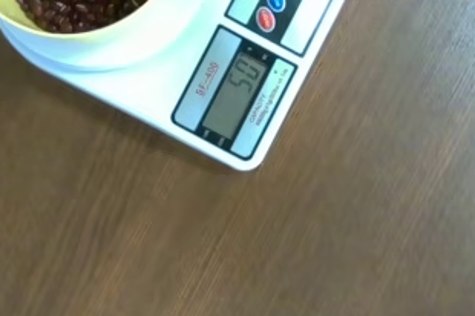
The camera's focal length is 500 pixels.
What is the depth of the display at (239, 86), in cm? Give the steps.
True span ≈ 5.0 cm
Opposite edges: (217, 132), (254, 59)
Span in the image = √((254 - 217)² + (132 - 59)²) = 82 px
Distance from the camera = focal length · true span / span in the image = 500 · 5.0 / 82 = 30.5 cm
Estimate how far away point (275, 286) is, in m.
0.31
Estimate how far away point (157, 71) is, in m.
0.31
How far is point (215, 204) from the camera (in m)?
0.32
